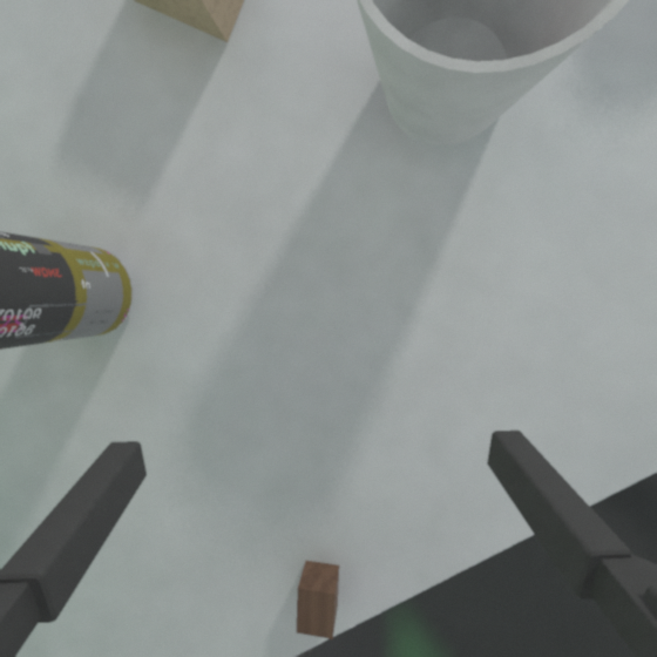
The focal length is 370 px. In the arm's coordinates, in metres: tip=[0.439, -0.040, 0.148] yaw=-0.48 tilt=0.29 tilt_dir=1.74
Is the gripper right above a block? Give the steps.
Block: at (317, 600)
Going straight down, the gripper lands at: (349, 376)
Gap right in the picture ≈ -0.017 m
Gap up in the picture ≈ -0.118 m
Picture right, in the arm's axes = (cos(yaw), sin(yaw)) = (cos(-0.48), sin(-0.48)) = (0.887, -0.462)
Picture up, in the arm's axes = (-sin(yaw), cos(yaw)) = (0.462, 0.887)
Move = gap right × picture right + gap up × picture up = -0.017 × (0.887, -0.462) + (-0.118) × (0.462, 0.887) = (-0.070, -0.097) m
Target = tip + move = (0.439, -0.040) + (-0.070, -0.097) = (0.369, -0.137) m
Distance to move = √((-0.070)² + (-0.097)²) = 0.120 m
Lined up (within 0.02 m)? 0.120 ≥ 0.02, so no
